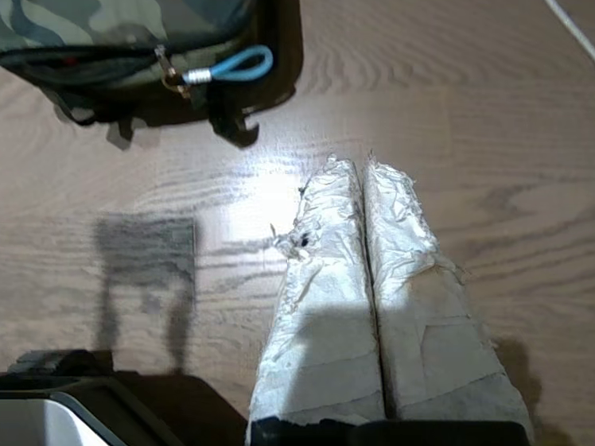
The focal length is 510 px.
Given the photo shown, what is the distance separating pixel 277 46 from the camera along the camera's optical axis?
2.133ft

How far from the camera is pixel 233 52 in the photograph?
0.522 metres

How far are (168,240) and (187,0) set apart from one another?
283 mm

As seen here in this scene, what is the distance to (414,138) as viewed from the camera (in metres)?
0.617

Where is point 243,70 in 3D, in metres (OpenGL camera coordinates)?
(-0.057, 0.164, -0.549)

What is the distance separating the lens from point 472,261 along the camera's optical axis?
594 mm

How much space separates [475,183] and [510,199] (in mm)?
44

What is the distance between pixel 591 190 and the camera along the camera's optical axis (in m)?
0.585

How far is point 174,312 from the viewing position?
0.630m

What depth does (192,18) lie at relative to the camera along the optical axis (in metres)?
0.497

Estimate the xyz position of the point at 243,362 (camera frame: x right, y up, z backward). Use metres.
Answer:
(-0.064, -0.166, -0.614)

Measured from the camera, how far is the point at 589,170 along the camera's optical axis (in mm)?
587

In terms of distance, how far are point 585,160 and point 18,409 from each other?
0.616 metres

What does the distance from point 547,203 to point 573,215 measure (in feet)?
0.107

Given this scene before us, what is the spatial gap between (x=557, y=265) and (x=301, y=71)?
385 millimetres

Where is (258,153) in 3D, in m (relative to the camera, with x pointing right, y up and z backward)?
(-0.048, 0.087, -0.639)

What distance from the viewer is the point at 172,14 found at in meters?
0.497

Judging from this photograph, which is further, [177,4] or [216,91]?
[216,91]

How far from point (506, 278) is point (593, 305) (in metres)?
0.101

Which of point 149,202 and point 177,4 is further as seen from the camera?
point 149,202

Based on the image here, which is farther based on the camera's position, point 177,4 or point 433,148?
point 433,148
